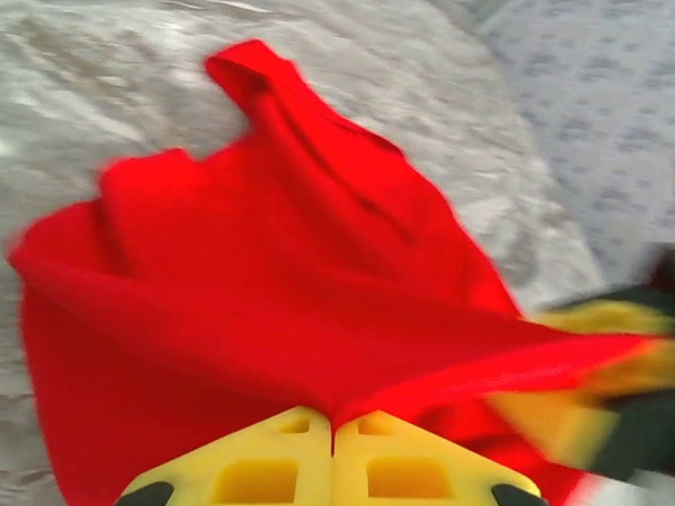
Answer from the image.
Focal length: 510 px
Kindly provide the distance between point column 206, row 467 and point column 89, row 94. Report lengths in cm. Tell me briefly. -> Straight line: 31.2cm.
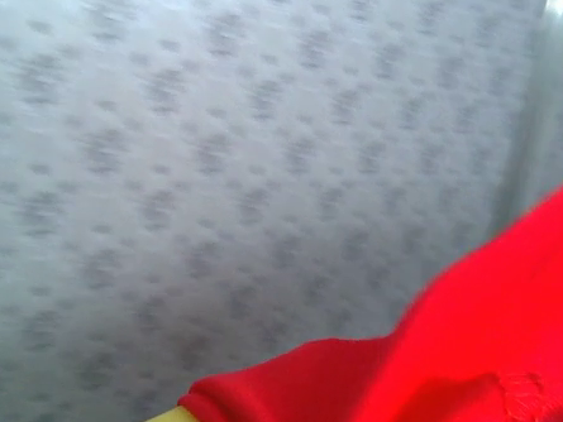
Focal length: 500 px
Kindly provide the distance between point column 229, row 100 and point column 292, row 195. Report lengths in cm. Tell me briefly. -> Straight line: 15.0cm.
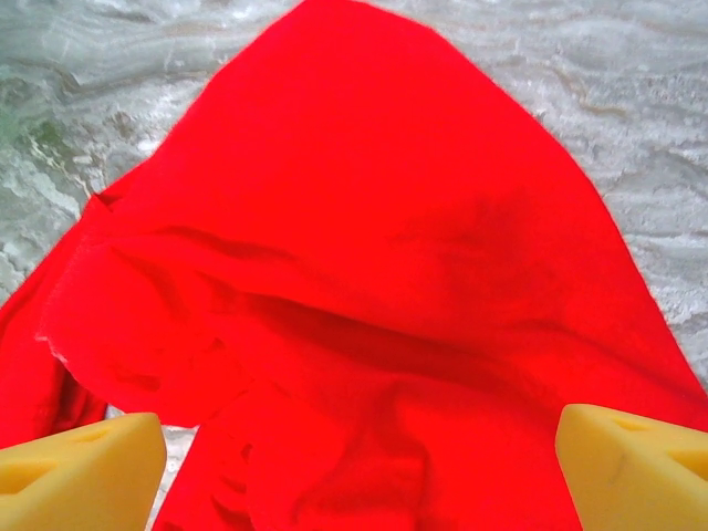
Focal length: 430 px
Kindly provide the distance between point column 169, row 385 and point column 195, row 412. Report lengths in cm. Tell me briefly. -> Straight line: 2.0cm.
